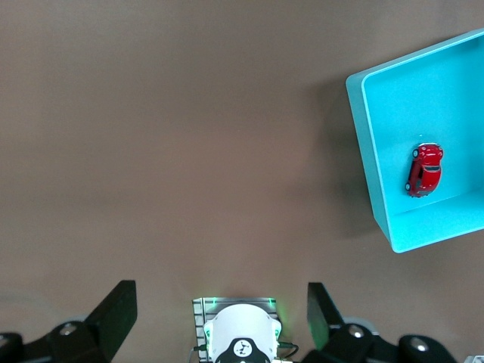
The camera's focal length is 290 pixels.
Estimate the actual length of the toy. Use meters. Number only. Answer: 0.100
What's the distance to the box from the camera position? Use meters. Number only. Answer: 0.496
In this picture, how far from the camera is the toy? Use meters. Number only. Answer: 0.535
